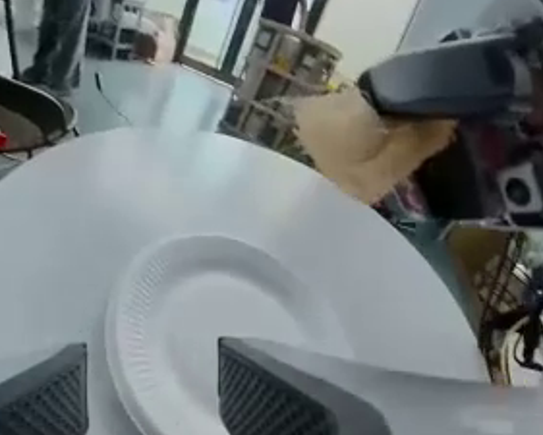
**Question:** Of the two, the point at (354, 285) and the point at (72, 283), which one is farther back?
**Answer:** The point at (354, 285).

**Question:** At which pixel can you see the plate, and how far away, in cm? Answer n/a if you can't see it.
**Answer:** (194, 316), 16.0 cm

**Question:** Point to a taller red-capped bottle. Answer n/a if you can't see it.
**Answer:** n/a

**Question:** Kindly provide the distance between the point at (219, 155) and the point at (281, 426).
**Answer:** ~29.7 cm.

